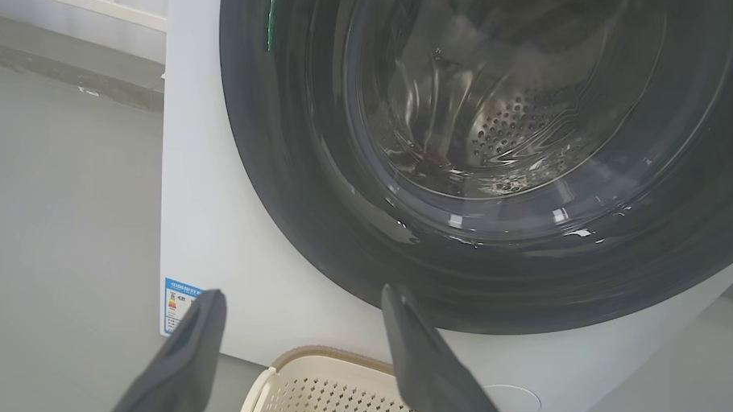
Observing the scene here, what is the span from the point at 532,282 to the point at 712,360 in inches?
34.26

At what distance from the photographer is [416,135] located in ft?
1.277

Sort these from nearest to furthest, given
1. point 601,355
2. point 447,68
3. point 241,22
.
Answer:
point 241,22
point 447,68
point 601,355

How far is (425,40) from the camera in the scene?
343 millimetres

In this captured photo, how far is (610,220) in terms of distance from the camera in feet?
1.244

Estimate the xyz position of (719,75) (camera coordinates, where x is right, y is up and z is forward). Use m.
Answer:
(0.252, 0.094, 0.311)

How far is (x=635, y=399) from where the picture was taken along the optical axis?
0.754 metres

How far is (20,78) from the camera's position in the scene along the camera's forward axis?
1026 mm

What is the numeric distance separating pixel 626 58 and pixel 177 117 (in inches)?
14.78

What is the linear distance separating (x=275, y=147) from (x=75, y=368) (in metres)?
0.404

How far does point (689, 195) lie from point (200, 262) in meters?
0.462

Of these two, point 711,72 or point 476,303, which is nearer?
point 711,72

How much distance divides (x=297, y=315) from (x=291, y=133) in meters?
0.237

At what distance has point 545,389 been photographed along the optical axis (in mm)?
512

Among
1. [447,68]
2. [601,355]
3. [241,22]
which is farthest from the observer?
[601,355]

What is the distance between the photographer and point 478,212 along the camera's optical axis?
41.5 cm

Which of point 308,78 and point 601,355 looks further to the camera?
point 601,355

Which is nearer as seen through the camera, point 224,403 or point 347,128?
point 347,128

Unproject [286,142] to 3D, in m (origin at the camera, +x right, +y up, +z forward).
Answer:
(-0.069, 0.055, 0.339)

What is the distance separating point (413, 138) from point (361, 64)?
0.088 metres

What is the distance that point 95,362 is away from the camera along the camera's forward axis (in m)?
0.466

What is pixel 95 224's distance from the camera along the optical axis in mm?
665

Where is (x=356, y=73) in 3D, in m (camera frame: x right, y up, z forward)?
(-0.009, 0.111, 0.341)
